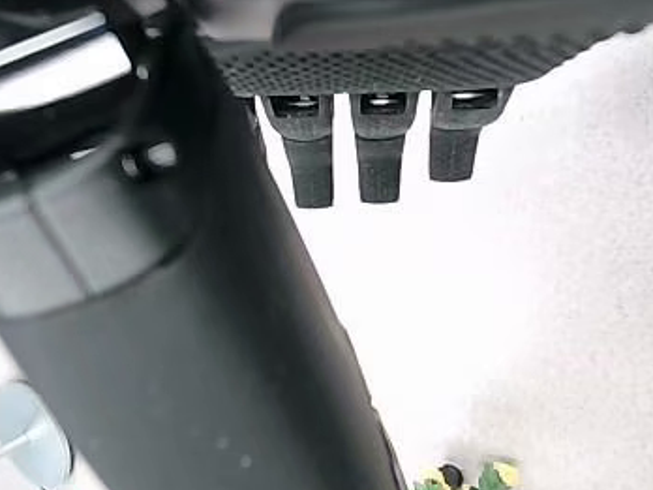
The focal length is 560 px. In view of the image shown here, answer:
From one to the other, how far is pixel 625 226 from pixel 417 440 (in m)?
0.386

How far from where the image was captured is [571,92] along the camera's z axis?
24.09 inches

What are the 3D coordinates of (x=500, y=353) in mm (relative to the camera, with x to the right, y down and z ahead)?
(214, 133, 702)

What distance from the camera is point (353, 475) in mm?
73

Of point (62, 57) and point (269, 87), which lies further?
point (269, 87)

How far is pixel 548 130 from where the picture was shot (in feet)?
2.059

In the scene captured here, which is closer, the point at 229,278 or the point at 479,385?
the point at 229,278

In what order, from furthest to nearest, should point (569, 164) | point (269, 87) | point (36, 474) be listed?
point (36, 474) > point (569, 164) > point (269, 87)

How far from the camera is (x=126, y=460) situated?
0.059 metres

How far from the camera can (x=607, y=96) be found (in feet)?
1.966

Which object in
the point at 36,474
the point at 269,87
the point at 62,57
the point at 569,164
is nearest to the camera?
the point at 62,57

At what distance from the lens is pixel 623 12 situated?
59 mm

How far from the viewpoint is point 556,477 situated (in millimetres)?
701

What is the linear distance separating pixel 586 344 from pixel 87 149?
696mm

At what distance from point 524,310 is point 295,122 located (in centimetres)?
59.3

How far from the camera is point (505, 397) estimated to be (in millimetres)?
709

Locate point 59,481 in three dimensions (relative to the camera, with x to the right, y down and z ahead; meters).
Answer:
(-0.572, 0.503, 1.185)

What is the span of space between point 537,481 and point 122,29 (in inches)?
30.95

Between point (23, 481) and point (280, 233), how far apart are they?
1.526 meters

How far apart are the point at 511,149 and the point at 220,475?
2.098 feet

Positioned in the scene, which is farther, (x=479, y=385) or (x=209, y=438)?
(x=479, y=385)

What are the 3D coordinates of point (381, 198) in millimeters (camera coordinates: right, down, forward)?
(21, -18, 213)

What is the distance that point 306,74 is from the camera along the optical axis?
0.088 metres
